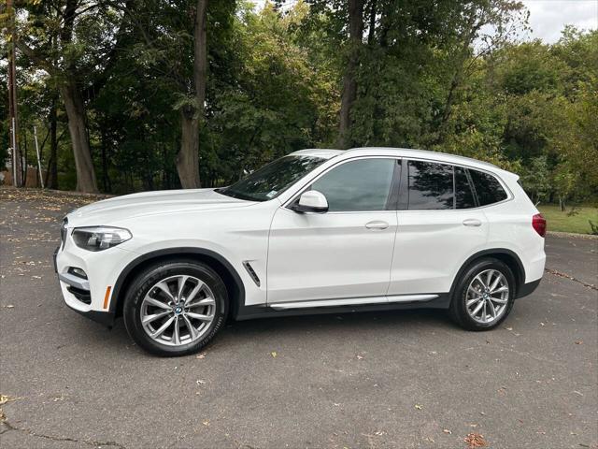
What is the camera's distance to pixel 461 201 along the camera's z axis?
15.3 ft

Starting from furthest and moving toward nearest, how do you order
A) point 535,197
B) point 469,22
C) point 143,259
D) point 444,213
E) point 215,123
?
1. point 535,197
2. point 215,123
3. point 469,22
4. point 444,213
5. point 143,259

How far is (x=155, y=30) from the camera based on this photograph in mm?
13773

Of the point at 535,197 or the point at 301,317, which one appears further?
the point at 535,197

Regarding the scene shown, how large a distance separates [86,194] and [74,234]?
13.3 meters

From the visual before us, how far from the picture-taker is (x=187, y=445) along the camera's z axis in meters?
2.69

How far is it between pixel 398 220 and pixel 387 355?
120 centimetres

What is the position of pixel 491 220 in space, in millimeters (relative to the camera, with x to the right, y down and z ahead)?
(1897, -42, 4656)

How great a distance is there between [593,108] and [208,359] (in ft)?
42.6

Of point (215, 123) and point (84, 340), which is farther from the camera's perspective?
point (215, 123)

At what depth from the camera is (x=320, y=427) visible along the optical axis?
117 inches

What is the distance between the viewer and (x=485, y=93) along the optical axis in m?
22.5

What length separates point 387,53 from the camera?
12.2m

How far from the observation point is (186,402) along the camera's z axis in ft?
10.3

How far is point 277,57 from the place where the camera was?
1930 centimetres

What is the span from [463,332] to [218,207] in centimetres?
275

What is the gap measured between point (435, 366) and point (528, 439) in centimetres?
98

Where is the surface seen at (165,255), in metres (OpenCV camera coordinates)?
(-1.03, 0.24, 3.64)

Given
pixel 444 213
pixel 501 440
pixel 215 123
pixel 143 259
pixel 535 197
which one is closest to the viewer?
pixel 501 440

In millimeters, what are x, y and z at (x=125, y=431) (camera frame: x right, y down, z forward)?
(-1022, 1221, 2779)

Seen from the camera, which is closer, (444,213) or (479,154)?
(444,213)

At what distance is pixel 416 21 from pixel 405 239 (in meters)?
9.73

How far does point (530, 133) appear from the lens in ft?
122
